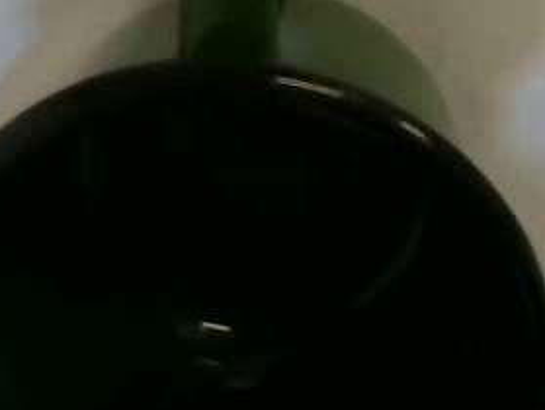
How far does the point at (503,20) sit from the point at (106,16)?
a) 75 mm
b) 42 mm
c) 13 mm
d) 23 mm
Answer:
a
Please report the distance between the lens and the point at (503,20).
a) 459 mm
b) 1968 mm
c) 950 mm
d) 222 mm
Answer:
d
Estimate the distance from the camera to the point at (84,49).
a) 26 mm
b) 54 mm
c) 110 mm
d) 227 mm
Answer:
d
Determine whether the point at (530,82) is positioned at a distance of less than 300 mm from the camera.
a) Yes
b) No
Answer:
a
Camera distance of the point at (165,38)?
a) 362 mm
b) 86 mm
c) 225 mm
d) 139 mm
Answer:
c
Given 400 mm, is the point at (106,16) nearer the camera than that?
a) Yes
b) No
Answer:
a
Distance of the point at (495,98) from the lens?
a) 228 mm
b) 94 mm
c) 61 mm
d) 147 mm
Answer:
a
